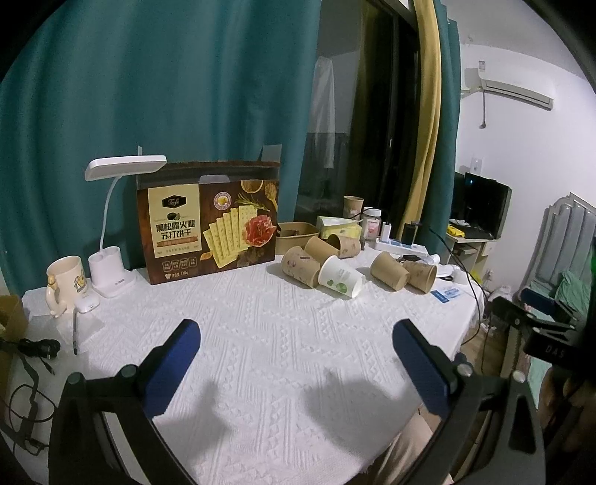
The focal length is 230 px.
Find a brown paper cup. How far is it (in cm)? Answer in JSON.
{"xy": [386, 268], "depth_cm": 51.7}
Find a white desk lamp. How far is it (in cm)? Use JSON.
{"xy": [110, 278], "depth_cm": 39.1}
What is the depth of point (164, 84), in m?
0.353
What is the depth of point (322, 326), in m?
0.396
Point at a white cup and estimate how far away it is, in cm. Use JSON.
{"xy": [336, 275], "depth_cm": 46.9}
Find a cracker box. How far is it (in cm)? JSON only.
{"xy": [208, 218], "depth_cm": 46.7}
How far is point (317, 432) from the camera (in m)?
0.212
